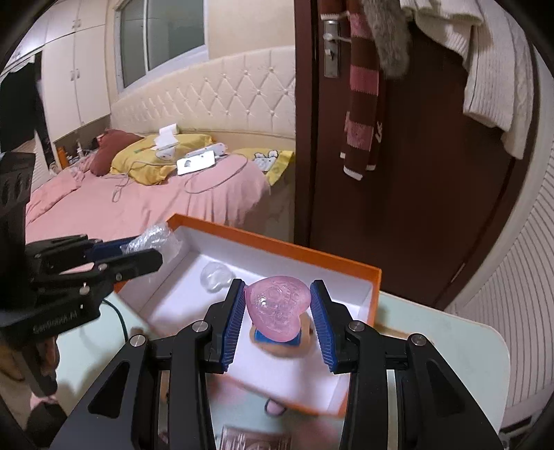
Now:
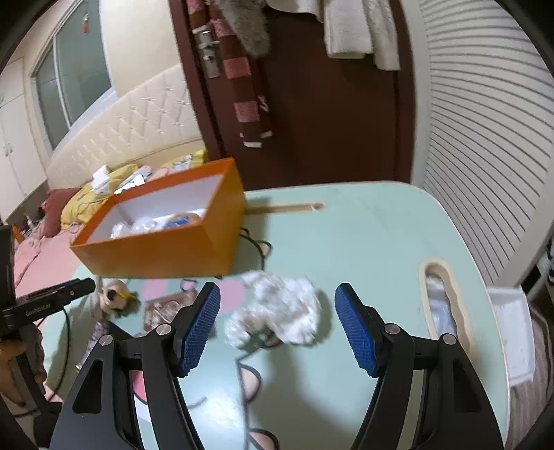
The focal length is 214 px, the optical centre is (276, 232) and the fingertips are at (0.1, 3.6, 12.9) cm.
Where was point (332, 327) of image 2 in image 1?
out of view
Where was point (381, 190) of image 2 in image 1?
[477, 335]
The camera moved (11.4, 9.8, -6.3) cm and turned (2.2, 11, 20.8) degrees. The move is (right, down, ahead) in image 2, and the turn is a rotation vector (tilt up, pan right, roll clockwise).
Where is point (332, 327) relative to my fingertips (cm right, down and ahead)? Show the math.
Same point in image 1: out of view, so can't triangulate
Depth ≈ 14.3 cm
Right of the camera ≈ 4.2 cm
Down from the camera ≈ 7.0 cm
Offset = (right, down, depth) − fingertips = (4.2, 7.0, 14.3) − (0.1, 3.6, 12.9) = (4.1, 3.4, 1.4) cm
Would the fingertips close on that exact spot? no
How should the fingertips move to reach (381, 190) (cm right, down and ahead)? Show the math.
Same point in image 1: (477, 335)
Lens distortion: too large to triangulate
Depth ≈ 24.9 cm
Right of the camera ≈ 13.6 cm
Down from the camera ≈ -5.5 cm
Offset = (right, down, depth) − fingertips = (13.6, -5.5, 24.9) − (0.1, 3.6, 12.9) = (13.5, -9.1, 12.0) cm
Would the fingertips close on that exact spot? no
